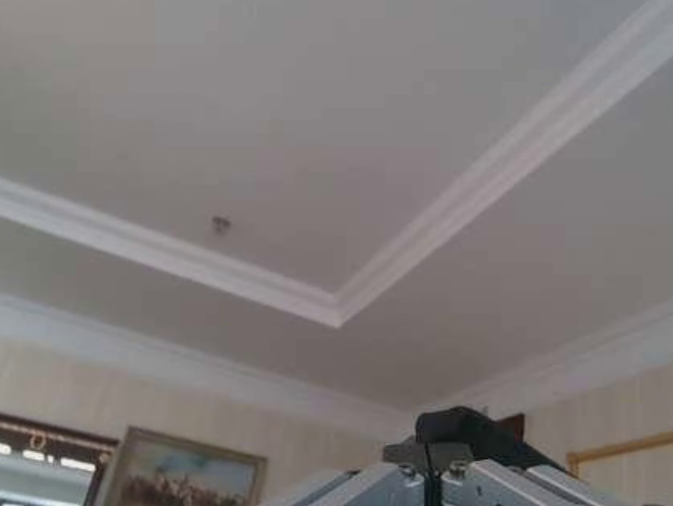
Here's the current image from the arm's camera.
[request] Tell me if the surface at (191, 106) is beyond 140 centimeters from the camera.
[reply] yes
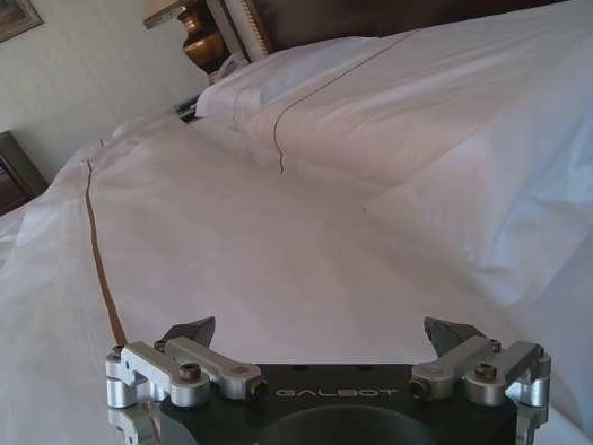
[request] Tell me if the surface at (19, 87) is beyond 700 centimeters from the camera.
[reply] no
